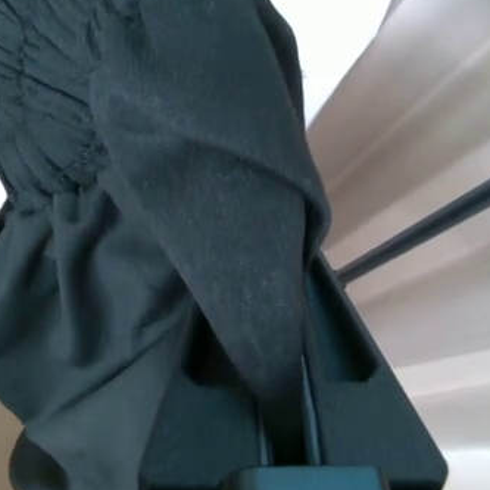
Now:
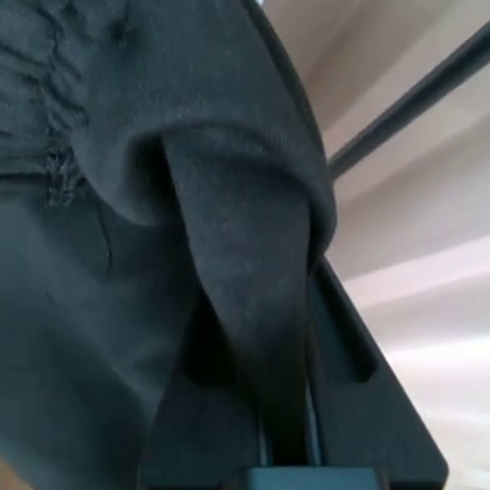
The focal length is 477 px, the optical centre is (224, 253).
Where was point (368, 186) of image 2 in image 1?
[370, 295]
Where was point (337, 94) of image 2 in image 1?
[354, 214]
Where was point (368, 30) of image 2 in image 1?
[386, 168]
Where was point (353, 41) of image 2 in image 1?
[372, 174]
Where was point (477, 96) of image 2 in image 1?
[470, 234]
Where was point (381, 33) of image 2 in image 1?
[397, 172]
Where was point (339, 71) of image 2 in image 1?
[357, 195]
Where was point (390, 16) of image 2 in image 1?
[405, 161]
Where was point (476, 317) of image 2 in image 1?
[456, 429]
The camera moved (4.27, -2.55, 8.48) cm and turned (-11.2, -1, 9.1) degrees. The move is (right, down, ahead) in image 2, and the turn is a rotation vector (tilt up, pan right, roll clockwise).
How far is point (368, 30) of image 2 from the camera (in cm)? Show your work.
Same point in image 1: (386, 168)
Lens distortion: small
Corrected for the turn = (386, 168) rotated by (11.2, 1, -9.1) degrees = (381, 39)
Parallax in x = 381 - 368 = 13 px
Pixels from centre = 381 - 224 = 157 px
Depth = (focal length × move right - pixels from centre × move ahead) / parallax = (477 × 4.27 - 157 × 8.48) / 13 = (2036.79 - 1331.36) / 13 = 705.43 / 13 = 54.3 cm
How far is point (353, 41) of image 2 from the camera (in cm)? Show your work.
Same point in image 1: (372, 174)
Lens distortion: small
Corrected for the turn = (372, 174) rotated by (11.2, 1, -9.1) degrees = (367, 48)
Parallax in x = 367 - 353 = 14 px
Pixels from centre = 367 - 224 = 143 px
Depth = (focal length × move right - pixels from centre × move ahead) / parallax = (477 × 4.27 - 143 × 8.48) / 14 = (2036.79 - 1212.64) / 14 = 824.15 / 14 = 58.9 cm
